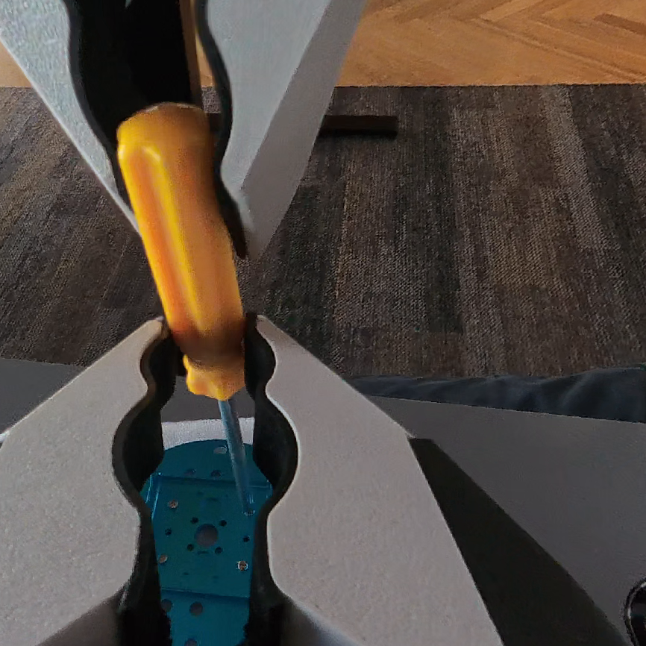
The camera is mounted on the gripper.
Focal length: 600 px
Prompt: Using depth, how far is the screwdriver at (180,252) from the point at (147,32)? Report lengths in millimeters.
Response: 79mm

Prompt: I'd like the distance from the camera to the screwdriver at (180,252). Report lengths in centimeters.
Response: 11.0cm

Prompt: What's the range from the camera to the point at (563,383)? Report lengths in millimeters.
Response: 444mm

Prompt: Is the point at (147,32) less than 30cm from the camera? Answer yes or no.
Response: yes

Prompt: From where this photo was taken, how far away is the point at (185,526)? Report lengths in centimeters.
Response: 19.8cm

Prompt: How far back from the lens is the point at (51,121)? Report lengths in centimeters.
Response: 179.8cm

